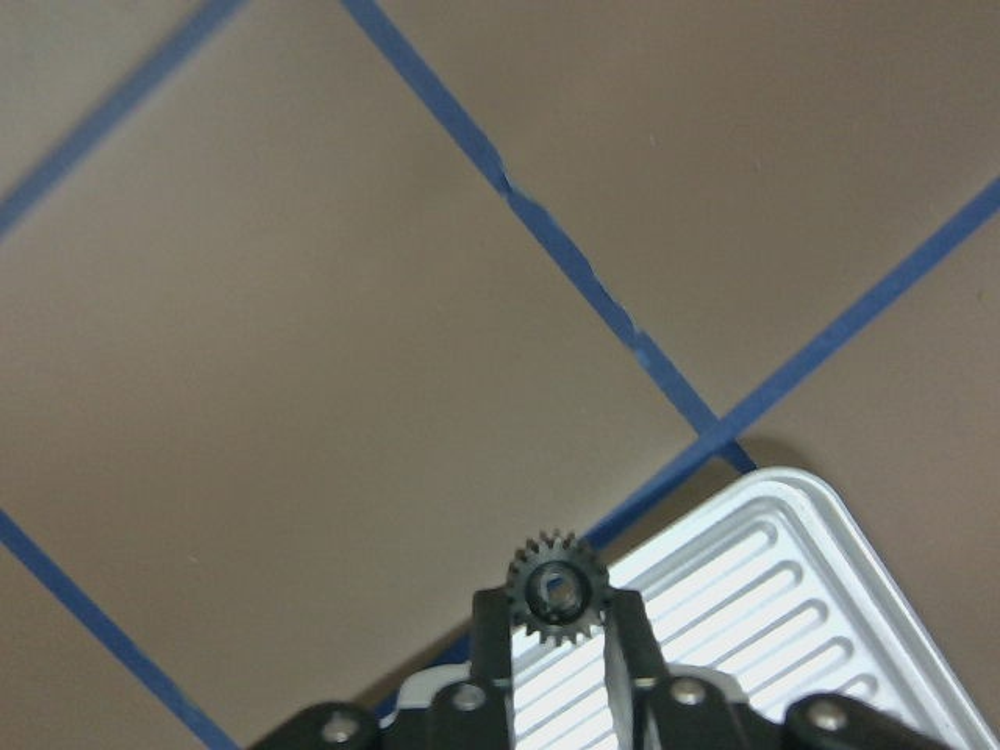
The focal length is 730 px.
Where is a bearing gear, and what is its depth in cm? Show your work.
Location: (557, 577)
Edge pixels: (551, 534), (563, 639)
Span in pixels = sqrt((563 - 551)^2 + (639 - 534)^2) = 106 px
Actual span: about 2.3 cm
Distance from the camera = focal length * actual span / span in pixels = 730 * 2.3 / 106 = 15.8 cm
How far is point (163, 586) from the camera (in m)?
0.296
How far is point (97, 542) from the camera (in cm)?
29.4
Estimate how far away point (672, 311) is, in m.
0.282
